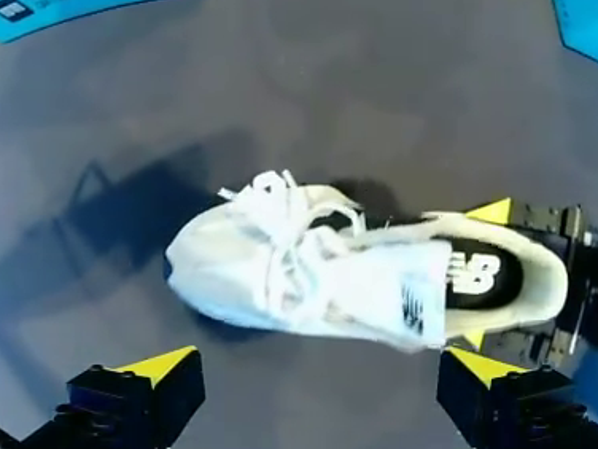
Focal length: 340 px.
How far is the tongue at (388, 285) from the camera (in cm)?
17.9
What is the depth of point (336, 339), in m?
0.290
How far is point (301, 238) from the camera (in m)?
0.205
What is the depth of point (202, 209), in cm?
28.6
